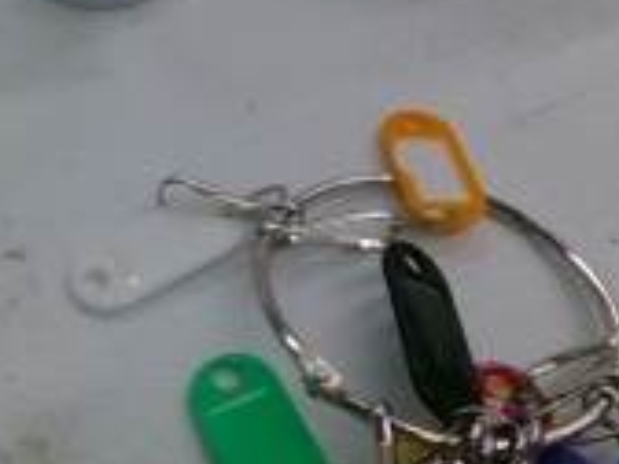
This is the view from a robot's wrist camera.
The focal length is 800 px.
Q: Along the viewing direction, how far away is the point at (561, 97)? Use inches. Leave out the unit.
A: 10.3
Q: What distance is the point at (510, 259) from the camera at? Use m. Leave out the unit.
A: 0.219
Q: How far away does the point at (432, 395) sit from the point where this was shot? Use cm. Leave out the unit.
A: 17.2
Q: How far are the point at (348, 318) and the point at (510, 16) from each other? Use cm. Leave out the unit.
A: 13.9
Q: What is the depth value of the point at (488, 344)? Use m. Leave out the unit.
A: 0.203
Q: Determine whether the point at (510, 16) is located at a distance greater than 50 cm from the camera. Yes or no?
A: no
